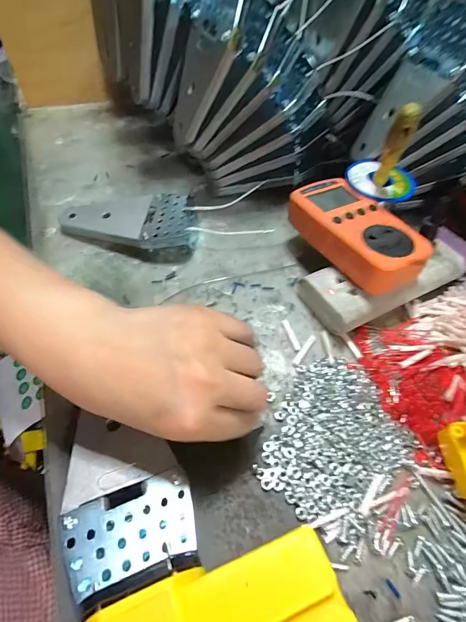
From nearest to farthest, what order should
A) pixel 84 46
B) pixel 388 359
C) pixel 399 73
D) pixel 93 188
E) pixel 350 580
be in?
pixel 350 580 → pixel 388 359 → pixel 399 73 → pixel 93 188 → pixel 84 46

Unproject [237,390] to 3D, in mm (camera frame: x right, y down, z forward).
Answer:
(2, 45, 194)

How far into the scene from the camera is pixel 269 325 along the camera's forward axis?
11.94 inches

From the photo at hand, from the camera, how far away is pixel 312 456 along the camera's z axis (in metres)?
0.233

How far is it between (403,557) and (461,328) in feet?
0.608

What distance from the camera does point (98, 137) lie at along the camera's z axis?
0.464 meters

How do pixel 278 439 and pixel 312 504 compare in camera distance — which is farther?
pixel 278 439

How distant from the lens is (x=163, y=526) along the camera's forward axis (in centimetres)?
18.6

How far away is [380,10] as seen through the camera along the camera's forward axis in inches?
11.95

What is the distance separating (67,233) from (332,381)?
291mm

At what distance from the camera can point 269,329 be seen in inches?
11.84

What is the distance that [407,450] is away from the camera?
0.243 m

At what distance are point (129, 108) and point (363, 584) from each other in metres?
0.612

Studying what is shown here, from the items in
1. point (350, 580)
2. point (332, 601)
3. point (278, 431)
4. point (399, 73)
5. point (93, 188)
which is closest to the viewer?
point (332, 601)

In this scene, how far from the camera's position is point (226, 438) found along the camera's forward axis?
0.197 m

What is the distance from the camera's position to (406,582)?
0.200 m

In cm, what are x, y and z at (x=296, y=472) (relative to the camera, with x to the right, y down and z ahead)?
(4.2, 10.7, 22.8)

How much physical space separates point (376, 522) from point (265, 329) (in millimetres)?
156

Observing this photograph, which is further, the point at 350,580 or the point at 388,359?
the point at 388,359

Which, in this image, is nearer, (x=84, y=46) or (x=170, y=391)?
(x=170, y=391)

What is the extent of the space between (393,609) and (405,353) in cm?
16.7

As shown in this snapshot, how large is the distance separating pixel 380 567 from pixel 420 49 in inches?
16.72

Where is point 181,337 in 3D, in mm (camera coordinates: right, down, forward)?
(-28, 14, 184)
